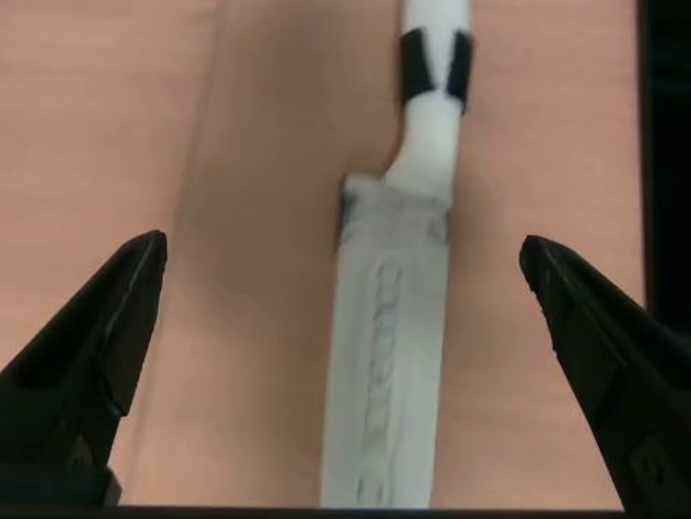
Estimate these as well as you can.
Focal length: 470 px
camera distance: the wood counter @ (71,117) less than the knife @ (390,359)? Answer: No.
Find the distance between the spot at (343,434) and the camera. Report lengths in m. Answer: The camera is 0.184 m from the spot at (343,434).
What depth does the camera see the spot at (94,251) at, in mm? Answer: I'd estimate 207 mm.
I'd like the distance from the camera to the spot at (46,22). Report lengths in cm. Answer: 23.5 cm from the camera.
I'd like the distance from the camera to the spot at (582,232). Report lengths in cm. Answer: I'd estimate 22.0 cm.
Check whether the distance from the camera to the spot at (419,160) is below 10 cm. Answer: No.
